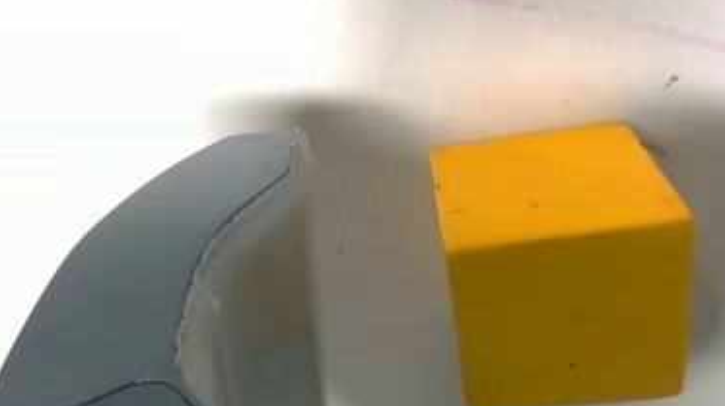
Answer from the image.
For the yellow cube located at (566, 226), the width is 4.0 cm.
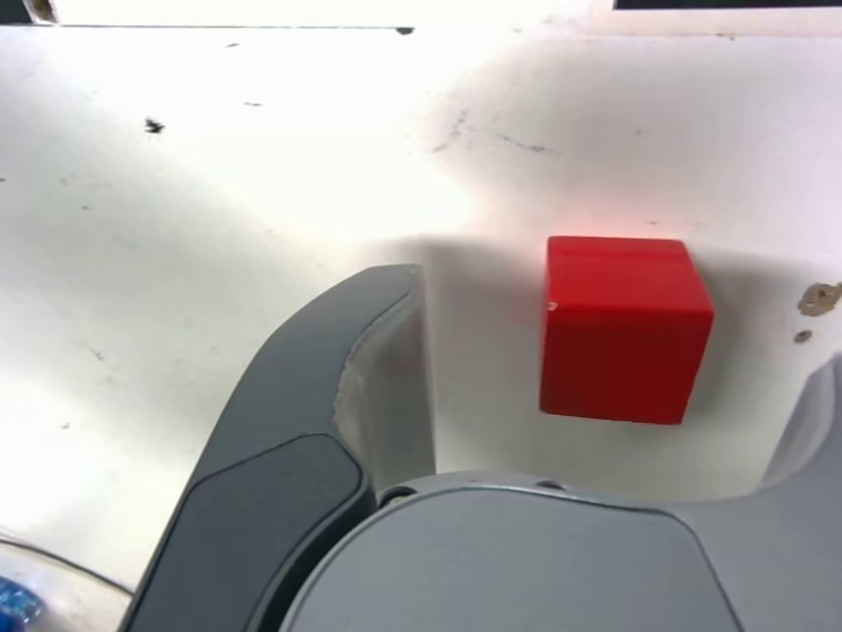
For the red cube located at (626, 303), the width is 3.9 cm.
